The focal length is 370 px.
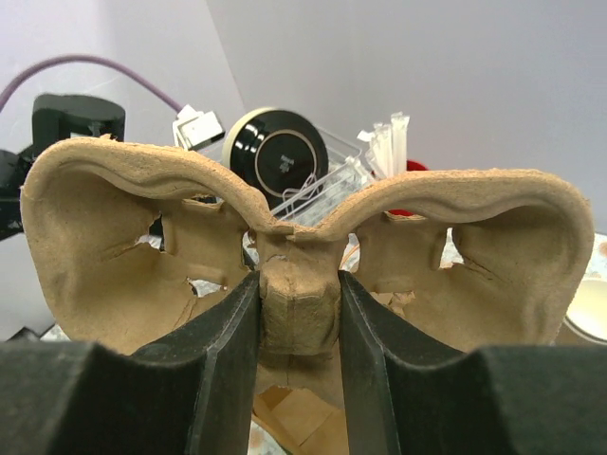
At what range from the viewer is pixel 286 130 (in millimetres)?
753

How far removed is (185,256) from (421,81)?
645 millimetres

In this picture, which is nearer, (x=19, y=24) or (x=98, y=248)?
(x=98, y=248)

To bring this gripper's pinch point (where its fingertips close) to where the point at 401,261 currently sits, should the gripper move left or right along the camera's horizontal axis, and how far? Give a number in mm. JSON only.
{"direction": "right", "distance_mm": 44}

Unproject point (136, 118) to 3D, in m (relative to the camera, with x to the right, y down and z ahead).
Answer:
(-0.368, -0.248, 0.813)

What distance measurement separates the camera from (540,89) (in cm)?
56.8

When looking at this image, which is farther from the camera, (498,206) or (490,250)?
(490,250)

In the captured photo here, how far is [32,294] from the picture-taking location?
76.0cm

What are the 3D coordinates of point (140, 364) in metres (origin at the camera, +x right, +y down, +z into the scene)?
(-0.018, 0.015, 0.041)

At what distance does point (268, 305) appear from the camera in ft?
0.401

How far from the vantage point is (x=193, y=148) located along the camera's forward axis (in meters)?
0.371

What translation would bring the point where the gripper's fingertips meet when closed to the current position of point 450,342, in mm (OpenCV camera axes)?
(64, 28, 8)

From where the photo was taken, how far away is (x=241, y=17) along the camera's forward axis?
83.4cm

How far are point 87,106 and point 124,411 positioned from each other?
34.3 centimetres

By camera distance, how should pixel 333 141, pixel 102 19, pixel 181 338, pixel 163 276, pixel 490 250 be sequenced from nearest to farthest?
pixel 181 338 < pixel 490 250 < pixel 163 276 < pixel 102 19 < pixel 333 141

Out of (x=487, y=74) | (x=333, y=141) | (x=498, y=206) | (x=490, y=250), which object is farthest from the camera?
(x=333, y=141)

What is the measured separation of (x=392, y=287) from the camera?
0.165 m

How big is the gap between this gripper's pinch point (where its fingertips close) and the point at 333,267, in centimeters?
2.7

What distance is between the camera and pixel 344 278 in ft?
0.436

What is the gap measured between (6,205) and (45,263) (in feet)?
0.746

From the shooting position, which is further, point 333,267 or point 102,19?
point 102,19

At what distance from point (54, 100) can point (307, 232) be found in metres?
0.298

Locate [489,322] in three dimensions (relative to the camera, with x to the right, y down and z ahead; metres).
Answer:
(0.076, 0.037, 0.151)

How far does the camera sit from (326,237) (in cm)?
11.4

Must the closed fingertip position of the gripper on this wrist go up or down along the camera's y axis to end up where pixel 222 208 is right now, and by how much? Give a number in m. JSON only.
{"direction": "up", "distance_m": 0.029}

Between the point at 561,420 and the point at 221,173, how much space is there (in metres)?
0.097

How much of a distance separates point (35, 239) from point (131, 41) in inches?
30.61
